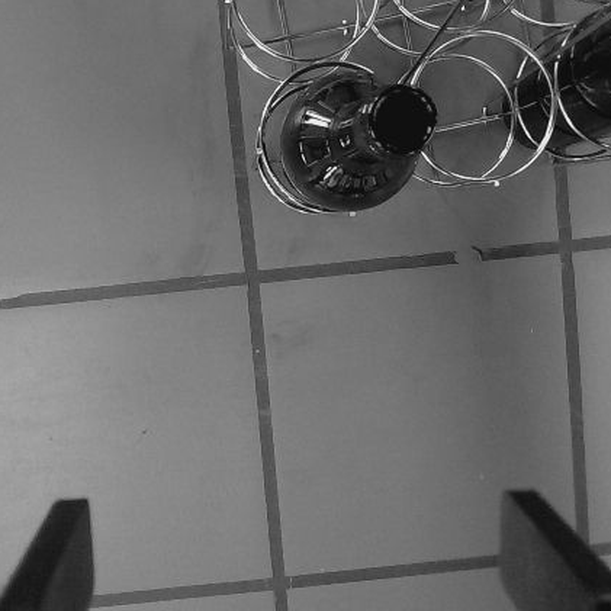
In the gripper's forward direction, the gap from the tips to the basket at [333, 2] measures 0.356 m.
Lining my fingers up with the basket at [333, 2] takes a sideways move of 0.054 m right.
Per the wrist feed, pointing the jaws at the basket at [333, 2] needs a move up.
